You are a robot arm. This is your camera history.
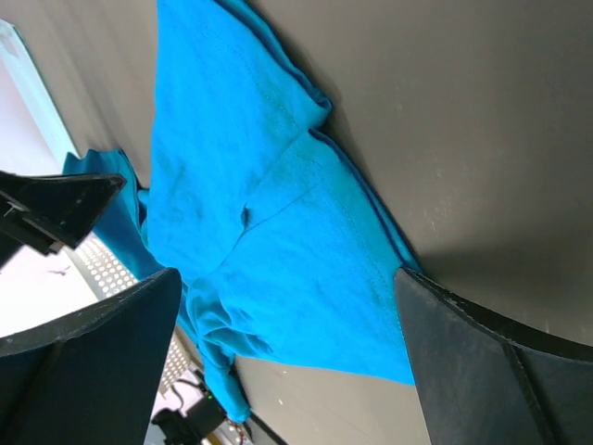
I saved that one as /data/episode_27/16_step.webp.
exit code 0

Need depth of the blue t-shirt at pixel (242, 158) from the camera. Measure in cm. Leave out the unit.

19.4

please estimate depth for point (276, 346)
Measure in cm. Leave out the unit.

29.7

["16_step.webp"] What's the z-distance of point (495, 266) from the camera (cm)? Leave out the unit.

12.0

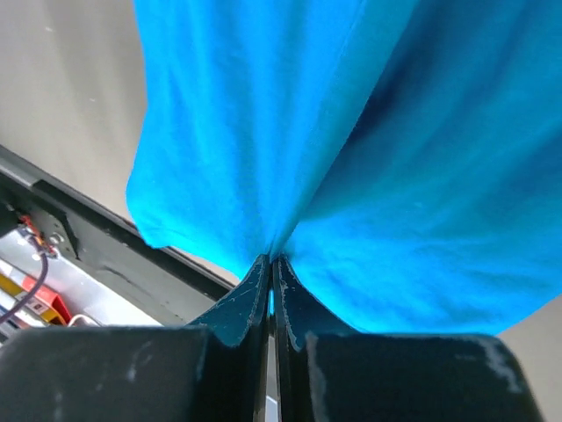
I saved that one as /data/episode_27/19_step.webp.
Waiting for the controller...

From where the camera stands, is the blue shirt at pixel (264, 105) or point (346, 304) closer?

blue shirt at pixel (264, 105)

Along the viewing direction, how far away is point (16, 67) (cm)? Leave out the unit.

22.5

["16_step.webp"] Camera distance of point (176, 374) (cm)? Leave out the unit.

74.2

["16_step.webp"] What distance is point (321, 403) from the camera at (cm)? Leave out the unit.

31.2

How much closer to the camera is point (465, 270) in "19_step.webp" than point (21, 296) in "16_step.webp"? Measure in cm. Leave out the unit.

61.9

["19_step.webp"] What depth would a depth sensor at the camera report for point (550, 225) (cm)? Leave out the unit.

11.1

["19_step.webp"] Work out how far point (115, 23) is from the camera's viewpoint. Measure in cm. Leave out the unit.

16.0

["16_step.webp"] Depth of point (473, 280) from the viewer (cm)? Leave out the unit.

13.0

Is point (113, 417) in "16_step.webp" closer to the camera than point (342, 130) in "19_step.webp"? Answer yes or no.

Yes

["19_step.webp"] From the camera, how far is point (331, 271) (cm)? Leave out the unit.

17.7

